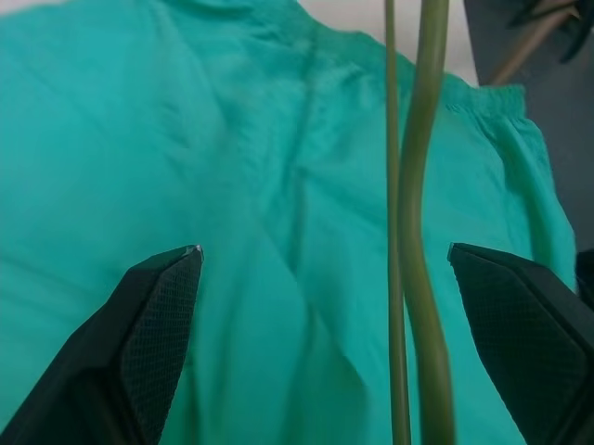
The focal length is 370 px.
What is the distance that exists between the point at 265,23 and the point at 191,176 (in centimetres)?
15.2

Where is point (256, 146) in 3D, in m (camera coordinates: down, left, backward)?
(-0.042, 0.022, -0.195)

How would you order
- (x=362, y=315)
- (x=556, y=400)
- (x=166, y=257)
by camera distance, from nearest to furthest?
(x=556, y=400), (x=166, y=257), (x=362, y=315)

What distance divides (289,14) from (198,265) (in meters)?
0.237

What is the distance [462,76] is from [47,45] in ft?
1.030

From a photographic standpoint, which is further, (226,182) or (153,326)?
(226,182)

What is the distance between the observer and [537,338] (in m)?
0.068

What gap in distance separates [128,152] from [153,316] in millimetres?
133

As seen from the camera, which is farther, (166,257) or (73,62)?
(73,62)

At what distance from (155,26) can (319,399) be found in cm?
23.7

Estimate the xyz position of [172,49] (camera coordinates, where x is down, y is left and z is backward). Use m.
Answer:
(-0.108, 0.077, -0.224)

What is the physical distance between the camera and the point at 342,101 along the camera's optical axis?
23.7 cm

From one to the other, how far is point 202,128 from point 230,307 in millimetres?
96

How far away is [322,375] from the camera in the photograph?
150 millimetres

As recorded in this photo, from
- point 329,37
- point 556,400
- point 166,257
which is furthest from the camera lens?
point 329,37

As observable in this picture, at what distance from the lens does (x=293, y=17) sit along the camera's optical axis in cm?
27.0

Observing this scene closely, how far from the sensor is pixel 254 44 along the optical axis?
247 millimetres

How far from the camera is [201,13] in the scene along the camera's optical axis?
0.253 m

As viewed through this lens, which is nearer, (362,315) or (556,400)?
(556,400)

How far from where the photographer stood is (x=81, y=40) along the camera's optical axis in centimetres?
21.0

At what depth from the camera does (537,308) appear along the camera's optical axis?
0.068m

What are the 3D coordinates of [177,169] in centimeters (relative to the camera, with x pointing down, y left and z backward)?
(-2.7, 5.9, -17.9)

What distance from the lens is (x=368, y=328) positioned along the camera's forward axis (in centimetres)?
16.1
